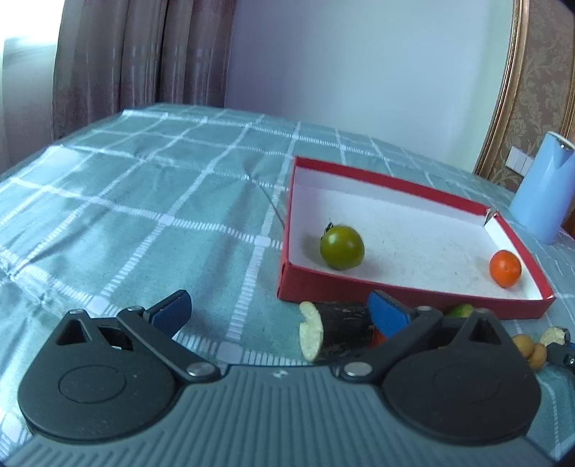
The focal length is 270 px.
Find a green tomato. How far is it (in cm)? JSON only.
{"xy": [342, 248], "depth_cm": 19.4}
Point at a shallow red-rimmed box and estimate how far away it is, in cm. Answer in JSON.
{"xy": [432, 242], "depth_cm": 27.0}
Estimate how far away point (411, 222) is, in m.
0.295
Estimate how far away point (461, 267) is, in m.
0.241
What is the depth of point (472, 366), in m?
0.050
